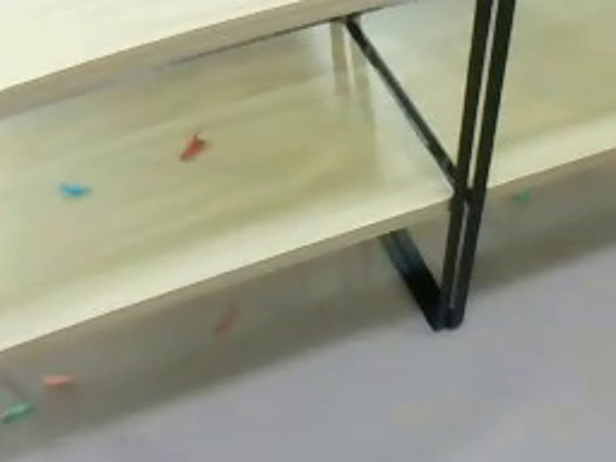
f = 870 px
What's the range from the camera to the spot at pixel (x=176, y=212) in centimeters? 55.3 cm
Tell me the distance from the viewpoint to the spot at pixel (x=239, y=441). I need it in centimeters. 62.4 cm
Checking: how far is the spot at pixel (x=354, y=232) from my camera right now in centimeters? 54.1 cm
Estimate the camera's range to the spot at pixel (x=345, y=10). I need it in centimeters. 40.7 cm
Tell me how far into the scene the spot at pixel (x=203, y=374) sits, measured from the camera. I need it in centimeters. 66.1 cm
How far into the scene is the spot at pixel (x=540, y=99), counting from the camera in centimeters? 60.4 cm
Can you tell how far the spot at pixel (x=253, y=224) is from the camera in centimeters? 54.4 cm
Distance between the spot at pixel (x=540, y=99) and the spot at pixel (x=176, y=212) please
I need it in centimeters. 26.6 cm
